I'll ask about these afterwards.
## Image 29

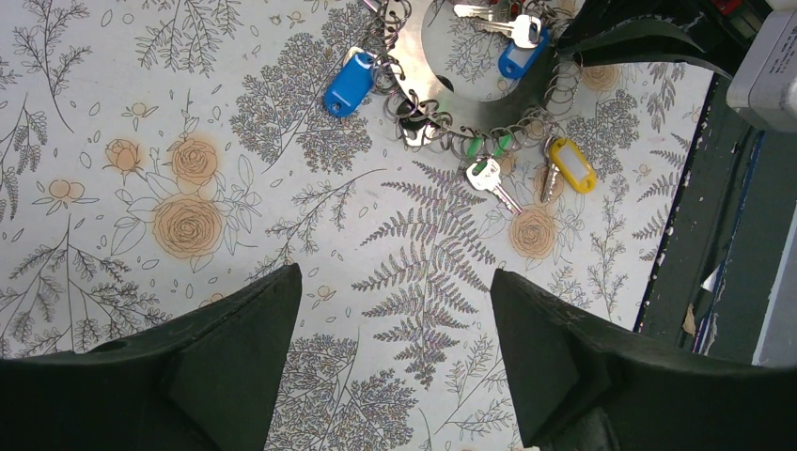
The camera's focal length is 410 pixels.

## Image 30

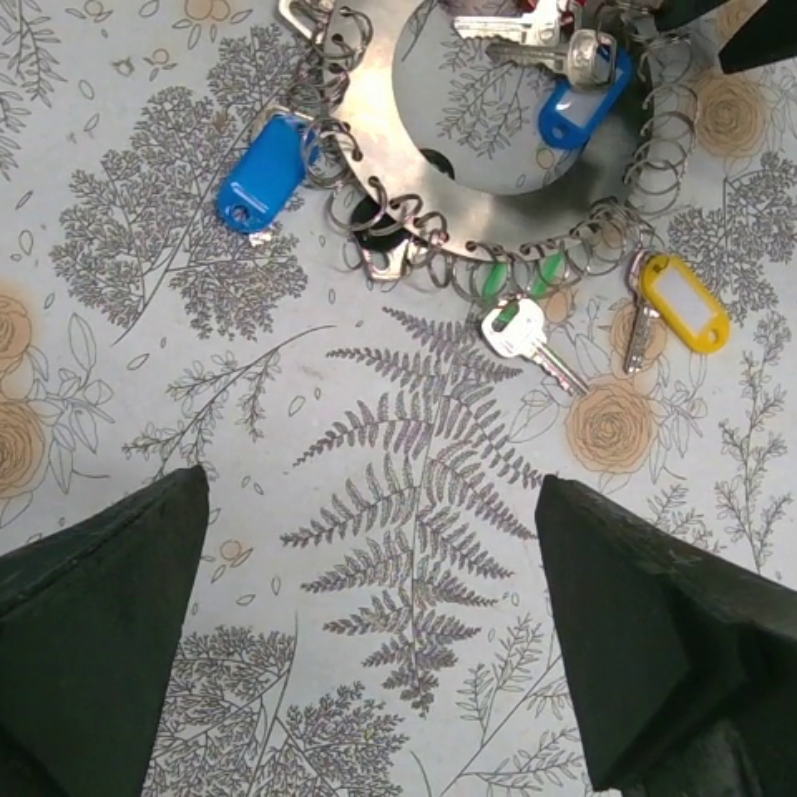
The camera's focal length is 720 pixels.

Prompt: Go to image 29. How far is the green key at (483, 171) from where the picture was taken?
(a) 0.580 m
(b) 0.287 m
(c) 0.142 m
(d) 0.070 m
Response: (b) 0.287 m

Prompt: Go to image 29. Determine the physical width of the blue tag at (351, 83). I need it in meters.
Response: 0.022 m

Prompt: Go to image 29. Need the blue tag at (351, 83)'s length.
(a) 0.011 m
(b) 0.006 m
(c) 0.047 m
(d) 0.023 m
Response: (c) 0.047 m

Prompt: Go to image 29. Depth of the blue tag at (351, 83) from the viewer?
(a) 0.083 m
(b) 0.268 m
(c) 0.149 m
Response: (b) 0.268 m

